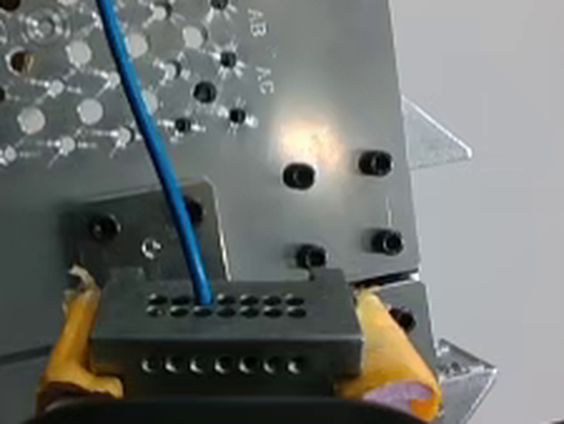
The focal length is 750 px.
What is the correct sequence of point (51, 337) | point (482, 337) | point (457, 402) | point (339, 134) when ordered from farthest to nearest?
point (482, 337) > point (457, 402) > point (339, 134) > point (51, 337)

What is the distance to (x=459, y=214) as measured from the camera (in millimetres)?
321

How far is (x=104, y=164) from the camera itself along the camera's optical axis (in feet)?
0.835

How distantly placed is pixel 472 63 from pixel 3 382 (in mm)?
216

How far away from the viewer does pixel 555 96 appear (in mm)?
324

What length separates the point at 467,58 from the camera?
31.0 cm

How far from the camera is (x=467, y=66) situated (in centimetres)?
31.1

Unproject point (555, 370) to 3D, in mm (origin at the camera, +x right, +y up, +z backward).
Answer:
(121, -70, -350)

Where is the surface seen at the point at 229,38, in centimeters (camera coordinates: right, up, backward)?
(-1.8, 6.0, -26.2)

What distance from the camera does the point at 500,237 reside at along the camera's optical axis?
328mm

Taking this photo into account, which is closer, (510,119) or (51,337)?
(51,337)

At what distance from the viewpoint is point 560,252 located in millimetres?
337

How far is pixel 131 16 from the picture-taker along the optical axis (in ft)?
0.827

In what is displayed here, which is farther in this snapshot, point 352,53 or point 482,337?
point 482,337

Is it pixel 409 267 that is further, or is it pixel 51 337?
pixel 409 267

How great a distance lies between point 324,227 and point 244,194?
3.2cm

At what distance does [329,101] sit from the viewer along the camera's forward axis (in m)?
0.273

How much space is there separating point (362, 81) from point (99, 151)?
9.7 cm

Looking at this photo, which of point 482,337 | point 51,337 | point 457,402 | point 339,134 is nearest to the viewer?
point 51,337

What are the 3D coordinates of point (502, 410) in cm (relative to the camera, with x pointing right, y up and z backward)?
(9.8, -8.8, -34.7)

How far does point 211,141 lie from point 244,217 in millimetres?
29

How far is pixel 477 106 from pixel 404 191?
0.189 ft

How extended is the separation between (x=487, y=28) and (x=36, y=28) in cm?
17.6
